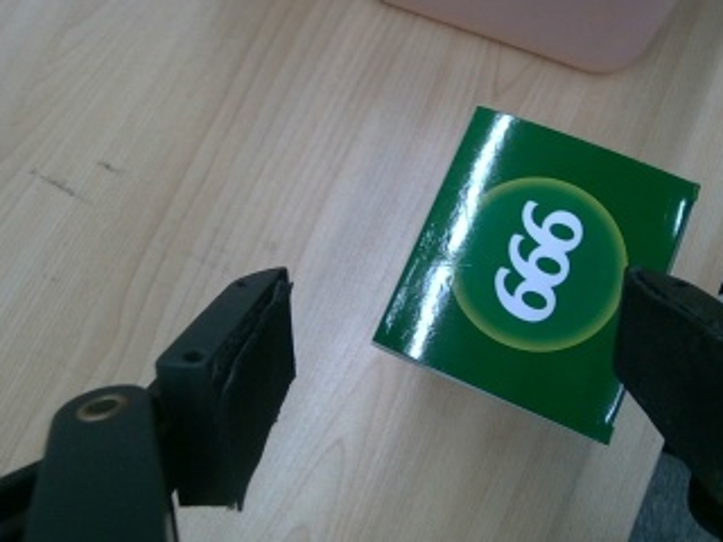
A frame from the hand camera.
how far is it the surface at (285, 150) to the surface at (168, 312)
(Unit: millimeters) No need to be exact. Just the number.
98

depth from camera for the surface at (626, 190)
(Unit: millimeters) No need to be exact. Just the number.
144

Find the depth of the surface at (279, 215). (Unit: millimeters) No need to be exact. Just the number.
243

For the surface at (712, 98) and the surface at (665, 391), whose distance to the camera is larger?
surface at (712, 98)

Looking at this photo, what's the depth of the surface at (168, 312) (millimeters)? No need to be exact. Just the number.
244

What's the distance from my viewpoint to the surface at (285, 150) (millimeters)? No need to be exact. Just the number.
249

